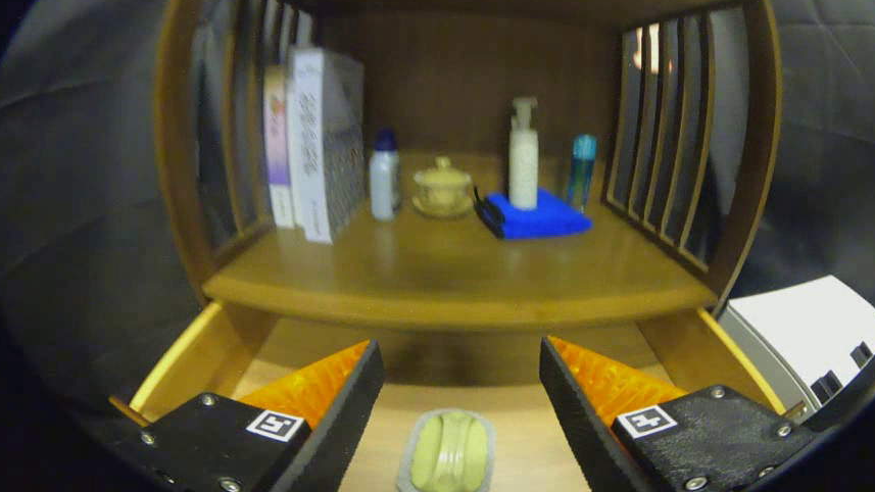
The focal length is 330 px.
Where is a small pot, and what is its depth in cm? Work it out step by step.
Position in the image: (441, 198)
Endpoints: (417, 186), (471, 186)
Span in the image = 471 - 417 = 54 px
True span: about 7.5 cm
Depth = focal length * true span / span in the image = 330 * 7.5 / 54 = 45.8 cm
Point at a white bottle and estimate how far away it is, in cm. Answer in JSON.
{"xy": [523, 162], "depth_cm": 47.9}
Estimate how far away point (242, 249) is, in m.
0.328
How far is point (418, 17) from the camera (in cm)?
46.8
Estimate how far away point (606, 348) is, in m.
0.350
